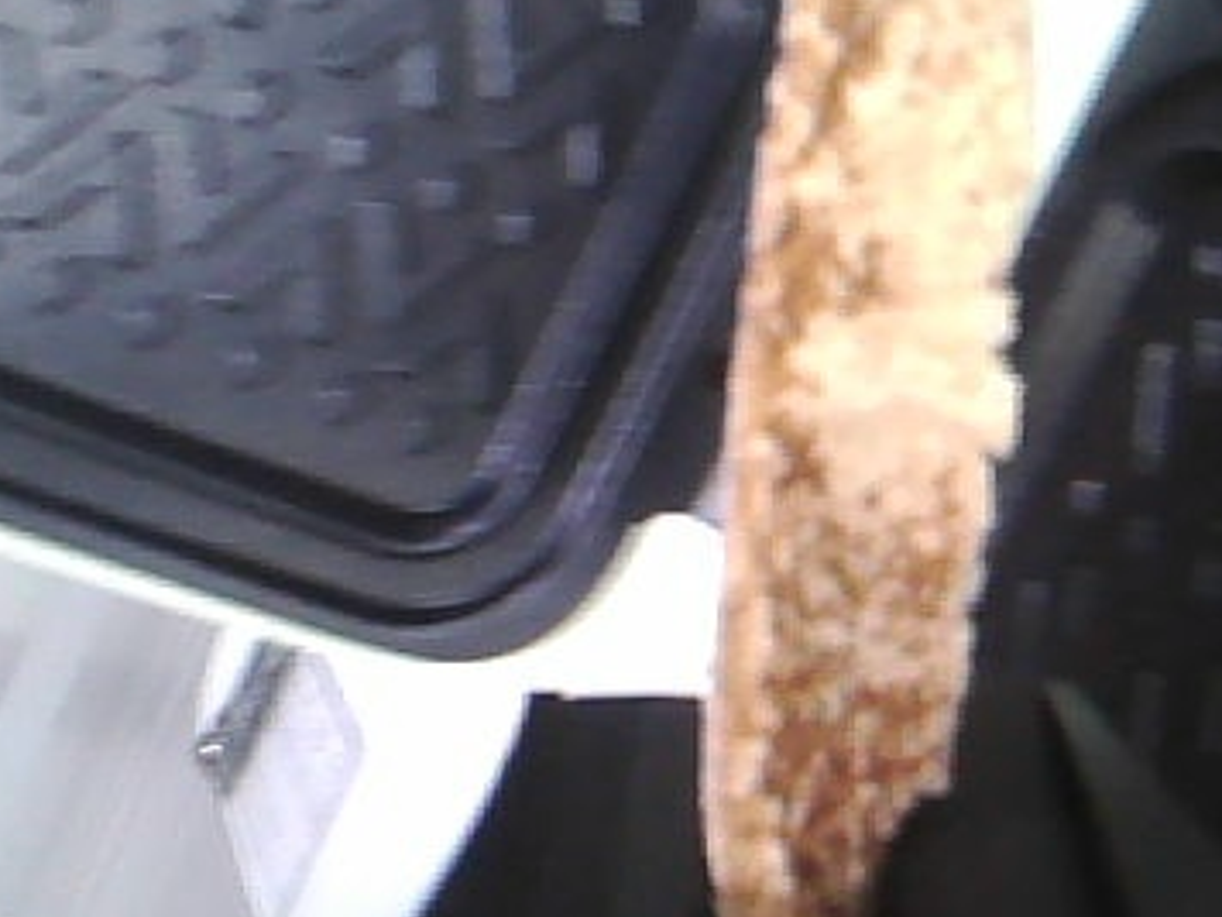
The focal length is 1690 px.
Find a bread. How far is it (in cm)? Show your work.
Position in the image: (870, 382)
Endpoints: (731, 375), (1014, 410)
Span in pixels = √((1014 - 731)² + (410 - 375)²) = 285 px
Actual span ≈ 1.6 cm
Distance from the camera = focal length × actual span / span in pixels = 1690 × 1.6 / 285 = 9.5 cm
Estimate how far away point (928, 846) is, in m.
0.097
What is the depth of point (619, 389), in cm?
24.2
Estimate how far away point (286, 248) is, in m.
0.228
